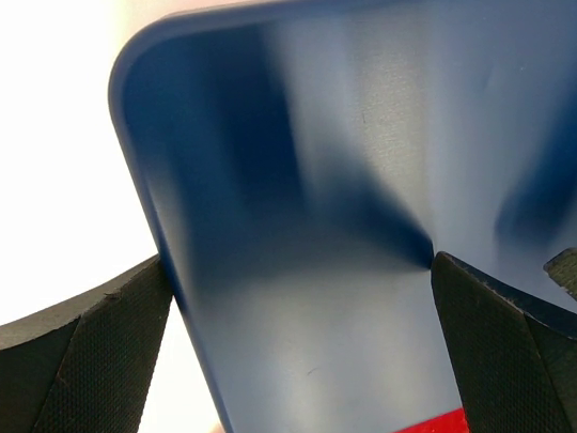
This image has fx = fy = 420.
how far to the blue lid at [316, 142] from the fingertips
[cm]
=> 4.7 centimetres away.
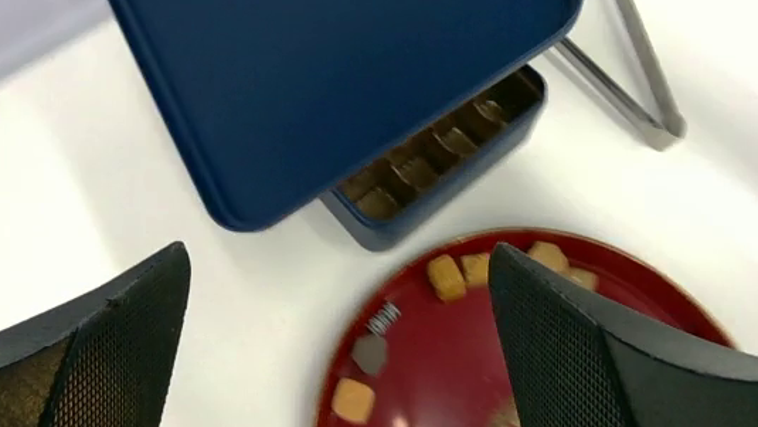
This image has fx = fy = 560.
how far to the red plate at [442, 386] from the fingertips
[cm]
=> 27.6 centimetres away.
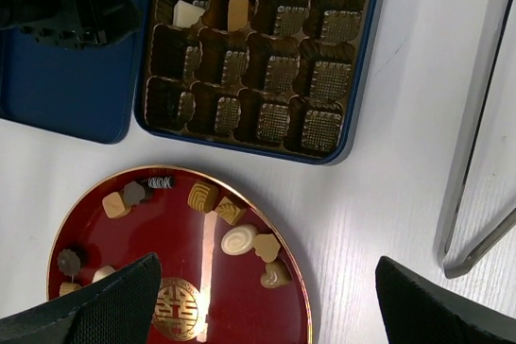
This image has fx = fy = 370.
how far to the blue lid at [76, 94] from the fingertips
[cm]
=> 36.1 centimetres away.
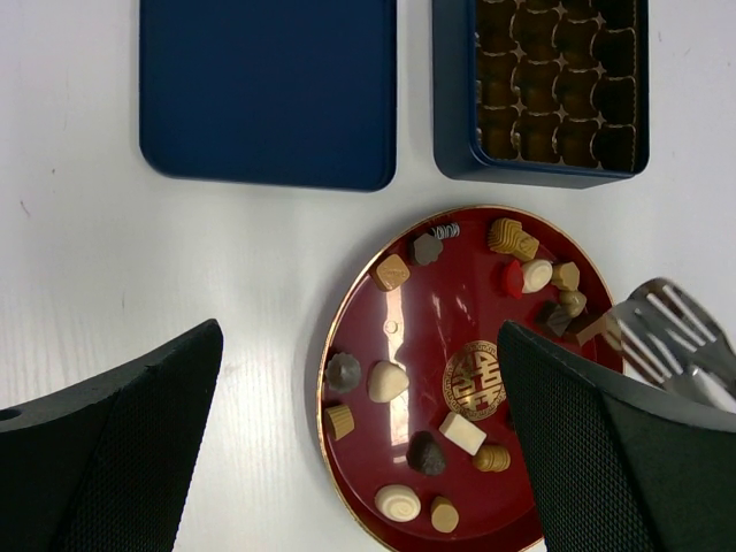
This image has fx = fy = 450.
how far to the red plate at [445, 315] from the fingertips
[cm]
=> 24.5 centimetres away.
